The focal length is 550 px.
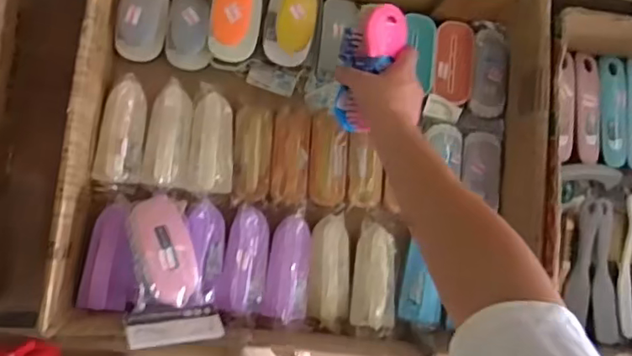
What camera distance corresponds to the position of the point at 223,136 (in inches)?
29.38

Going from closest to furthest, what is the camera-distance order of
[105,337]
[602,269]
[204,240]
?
1. [105,337]
2. [204,240]
3. [602,269]

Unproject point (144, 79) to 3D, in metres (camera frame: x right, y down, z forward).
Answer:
(-0.238, -0.137, 0.769)

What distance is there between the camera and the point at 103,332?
62.1 cm

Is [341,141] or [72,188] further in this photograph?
[341,141]

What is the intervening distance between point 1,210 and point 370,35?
52.9cm

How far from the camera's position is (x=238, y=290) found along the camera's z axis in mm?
702

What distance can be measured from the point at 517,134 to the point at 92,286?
585 mm

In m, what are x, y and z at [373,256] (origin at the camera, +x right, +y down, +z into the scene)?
(0.077, 0.106, 0.746)

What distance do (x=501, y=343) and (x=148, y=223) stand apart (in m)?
0.434

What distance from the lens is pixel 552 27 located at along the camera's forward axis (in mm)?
722

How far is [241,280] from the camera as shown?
0.703 meters

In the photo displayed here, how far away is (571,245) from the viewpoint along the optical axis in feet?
2.598

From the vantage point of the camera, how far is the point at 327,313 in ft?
2.404

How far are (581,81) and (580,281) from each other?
29.4 cm

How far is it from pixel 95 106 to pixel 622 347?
0.783 meters

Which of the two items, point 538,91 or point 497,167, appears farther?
point 497,167

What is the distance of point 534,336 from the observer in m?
0.361

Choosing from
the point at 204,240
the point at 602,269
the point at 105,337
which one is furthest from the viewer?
the point at 602,269

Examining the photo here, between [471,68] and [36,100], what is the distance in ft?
2.010

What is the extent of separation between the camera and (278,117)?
2.515ft

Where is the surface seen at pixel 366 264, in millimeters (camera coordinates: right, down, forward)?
(69, 118, 749)

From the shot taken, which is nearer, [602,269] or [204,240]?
[204,240]
